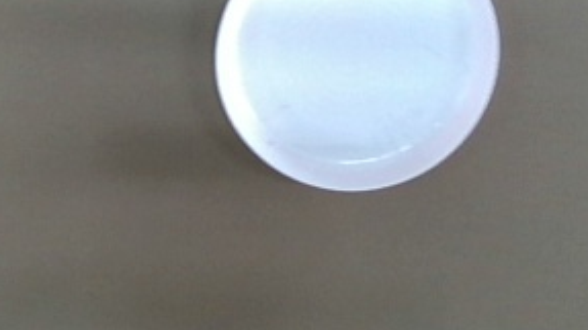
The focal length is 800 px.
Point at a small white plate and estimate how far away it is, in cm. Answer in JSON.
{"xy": [357, 48], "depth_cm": 53.5}
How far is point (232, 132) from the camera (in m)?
0.56
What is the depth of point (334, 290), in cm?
58.3
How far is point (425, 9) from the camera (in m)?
0.53
